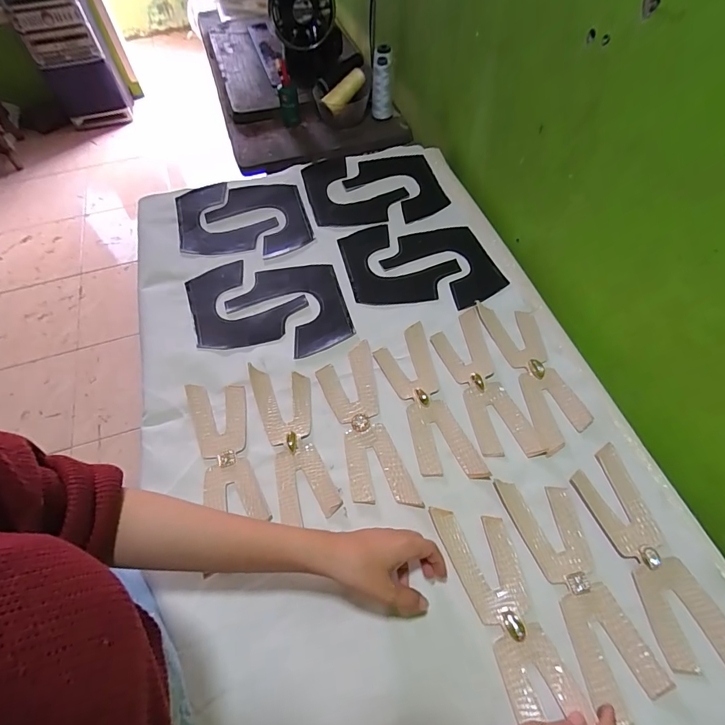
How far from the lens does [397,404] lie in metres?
0.54

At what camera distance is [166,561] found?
340mm

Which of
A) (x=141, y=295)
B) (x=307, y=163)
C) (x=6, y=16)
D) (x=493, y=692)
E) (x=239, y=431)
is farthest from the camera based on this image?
(x=6, y=16)

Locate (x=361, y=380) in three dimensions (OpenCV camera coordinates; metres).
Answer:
(-0.001, 0.026, 0.564)

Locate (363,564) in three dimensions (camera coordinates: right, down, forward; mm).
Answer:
(1, 179, 358)

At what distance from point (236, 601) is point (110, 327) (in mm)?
1409

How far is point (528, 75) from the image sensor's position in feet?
1.85

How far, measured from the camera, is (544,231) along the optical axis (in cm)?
63.3

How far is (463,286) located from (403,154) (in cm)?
35.7

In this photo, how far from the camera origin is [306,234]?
2.370ft

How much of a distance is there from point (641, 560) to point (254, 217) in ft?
2.53

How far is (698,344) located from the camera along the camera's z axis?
0.46 meters

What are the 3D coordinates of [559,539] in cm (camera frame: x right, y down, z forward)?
(22.0, 19.7, 44.9)

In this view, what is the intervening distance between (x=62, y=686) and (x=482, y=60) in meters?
0.90

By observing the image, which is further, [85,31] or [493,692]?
[85,31]

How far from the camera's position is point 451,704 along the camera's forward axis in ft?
1.23

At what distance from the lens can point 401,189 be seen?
2.511 ft

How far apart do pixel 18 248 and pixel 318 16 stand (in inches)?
64.84

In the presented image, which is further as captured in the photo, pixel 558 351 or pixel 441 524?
pixel 558 351

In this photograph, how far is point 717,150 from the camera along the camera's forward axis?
0.38 m

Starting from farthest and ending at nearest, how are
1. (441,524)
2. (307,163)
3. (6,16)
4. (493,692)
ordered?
(6,16) → (307,163) → (441,524) → (493,692)

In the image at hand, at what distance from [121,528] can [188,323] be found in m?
0.36

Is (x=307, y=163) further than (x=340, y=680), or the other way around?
(x=307, y=163)
